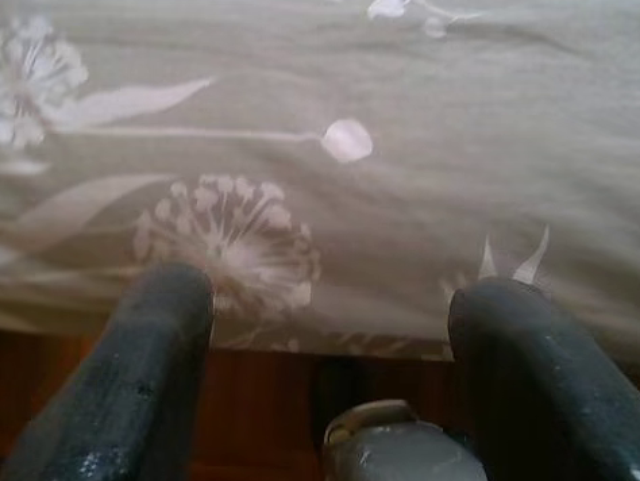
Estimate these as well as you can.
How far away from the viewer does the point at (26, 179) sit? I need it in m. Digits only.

0.240

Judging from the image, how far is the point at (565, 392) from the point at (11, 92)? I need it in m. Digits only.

0.257

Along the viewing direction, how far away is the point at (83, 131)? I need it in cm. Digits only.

23.9

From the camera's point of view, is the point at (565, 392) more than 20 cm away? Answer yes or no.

No.

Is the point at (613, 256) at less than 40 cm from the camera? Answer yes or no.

Yes.

